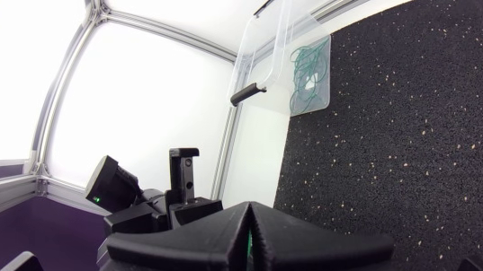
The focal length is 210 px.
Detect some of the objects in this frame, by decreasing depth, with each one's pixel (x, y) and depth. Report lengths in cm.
1. clear plastic container: [271, 38], 53.7 cm
2. clear plastic container: [311, 63], 43.0 cm
3. green string: [310, 62], 42.7 cm

